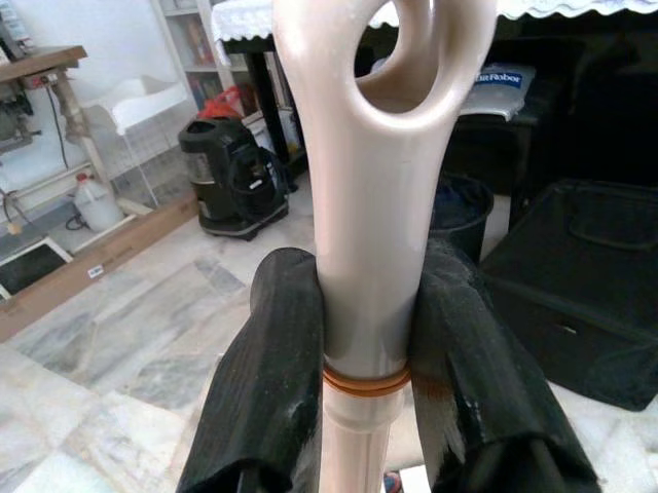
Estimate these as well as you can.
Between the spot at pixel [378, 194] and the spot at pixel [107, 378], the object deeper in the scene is the spot at pixel [107, 378].
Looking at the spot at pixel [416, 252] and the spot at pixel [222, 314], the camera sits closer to the spot at pixel [416, 252].
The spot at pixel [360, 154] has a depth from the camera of sixty-two millimetres.
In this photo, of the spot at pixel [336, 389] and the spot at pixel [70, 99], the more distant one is the spot at pixel [70, 99].
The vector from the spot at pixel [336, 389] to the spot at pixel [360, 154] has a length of fifty-seven millimetres.
